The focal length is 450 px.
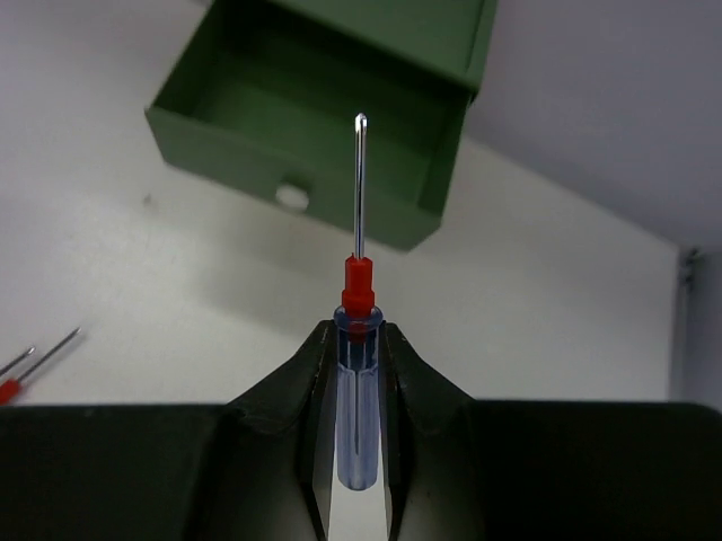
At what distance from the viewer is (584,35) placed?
43.3 cm

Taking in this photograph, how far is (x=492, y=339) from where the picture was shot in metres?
0.471

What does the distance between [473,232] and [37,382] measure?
1.444 ft

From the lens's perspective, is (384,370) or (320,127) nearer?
(384,370)

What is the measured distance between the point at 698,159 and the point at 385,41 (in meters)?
0.448

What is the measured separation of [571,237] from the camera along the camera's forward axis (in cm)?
54.2

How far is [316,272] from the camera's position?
0.445m

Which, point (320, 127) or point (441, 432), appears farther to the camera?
point (320, 127)

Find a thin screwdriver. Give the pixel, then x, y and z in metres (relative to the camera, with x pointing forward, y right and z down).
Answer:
[359,372], at (0.142, 0.001, 0.033)

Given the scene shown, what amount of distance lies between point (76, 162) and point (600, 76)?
0.536 meters

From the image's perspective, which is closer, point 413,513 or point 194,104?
point 413,513

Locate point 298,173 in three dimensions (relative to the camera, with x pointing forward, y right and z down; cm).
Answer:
(26.7, -3.5, -5.7)

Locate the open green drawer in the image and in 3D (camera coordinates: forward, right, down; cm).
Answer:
(327, 124), at (33.1, -2.2, -10.7)

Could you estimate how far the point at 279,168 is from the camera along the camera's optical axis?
26.8cm

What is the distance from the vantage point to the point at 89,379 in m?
0.366

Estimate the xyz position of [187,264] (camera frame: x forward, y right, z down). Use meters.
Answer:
(0.415, -0.158, -0.004)

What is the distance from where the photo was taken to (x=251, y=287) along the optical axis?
423 millimetres

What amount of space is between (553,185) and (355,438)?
0.505 meters

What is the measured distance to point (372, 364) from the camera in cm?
14.2
